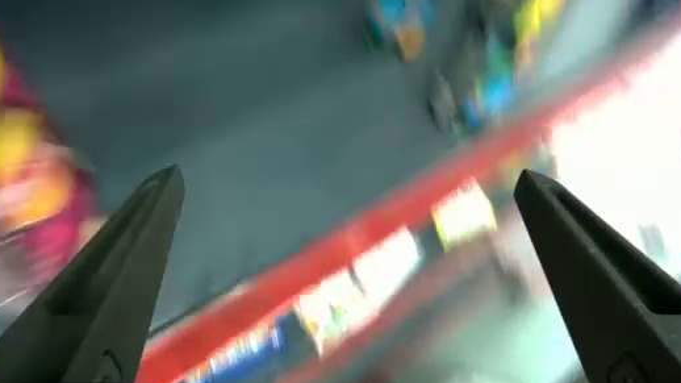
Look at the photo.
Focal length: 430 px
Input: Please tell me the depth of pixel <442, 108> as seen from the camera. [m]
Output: Roughly 0.399 meters.
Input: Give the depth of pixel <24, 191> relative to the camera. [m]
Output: Pixel <24, 191> sits about 0.167 meters away.
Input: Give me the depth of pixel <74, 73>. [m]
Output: Maybe 0.400 meters.
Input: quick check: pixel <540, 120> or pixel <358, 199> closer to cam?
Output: Pixel <358, 199> is in front.
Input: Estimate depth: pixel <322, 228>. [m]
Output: Roughly 0.344 meters from the viewpoint.
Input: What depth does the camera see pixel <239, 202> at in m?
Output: 0.350 meters or so.
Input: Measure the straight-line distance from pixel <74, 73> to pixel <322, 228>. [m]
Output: I get 0.288 meters.
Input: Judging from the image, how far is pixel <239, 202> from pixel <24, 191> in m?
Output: Roughly 0.188 meters.
